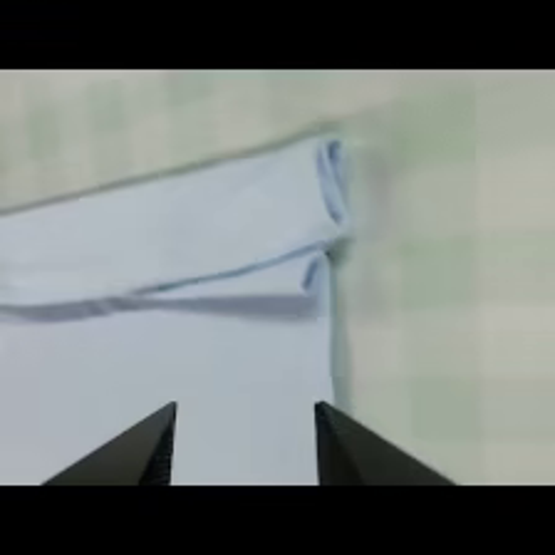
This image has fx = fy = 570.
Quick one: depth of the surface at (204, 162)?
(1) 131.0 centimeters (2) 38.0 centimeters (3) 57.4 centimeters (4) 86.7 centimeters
2
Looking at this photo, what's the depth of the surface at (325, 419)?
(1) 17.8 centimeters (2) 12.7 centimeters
1
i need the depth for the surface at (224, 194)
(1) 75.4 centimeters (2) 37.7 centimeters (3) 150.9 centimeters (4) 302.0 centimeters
2
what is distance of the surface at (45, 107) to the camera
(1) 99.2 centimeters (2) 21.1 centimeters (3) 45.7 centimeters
3
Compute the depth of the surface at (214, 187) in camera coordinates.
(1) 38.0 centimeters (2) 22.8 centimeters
1
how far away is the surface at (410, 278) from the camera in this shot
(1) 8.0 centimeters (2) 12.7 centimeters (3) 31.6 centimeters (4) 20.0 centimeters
3
